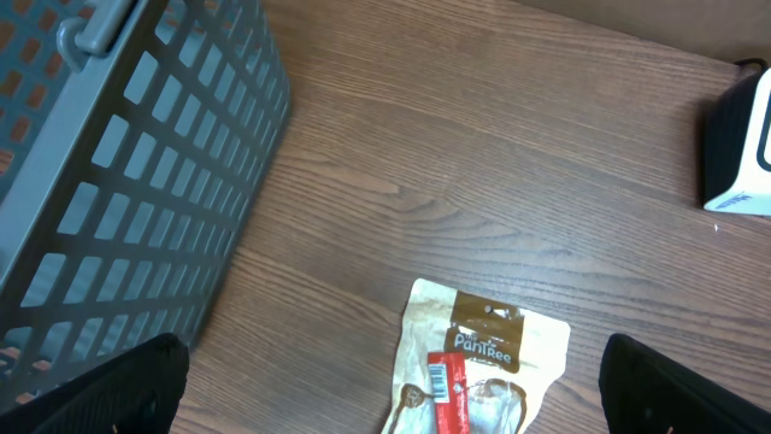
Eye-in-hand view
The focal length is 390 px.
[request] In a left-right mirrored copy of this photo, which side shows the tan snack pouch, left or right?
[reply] Left.
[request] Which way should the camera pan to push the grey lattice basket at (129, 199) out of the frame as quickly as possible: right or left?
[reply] Right.
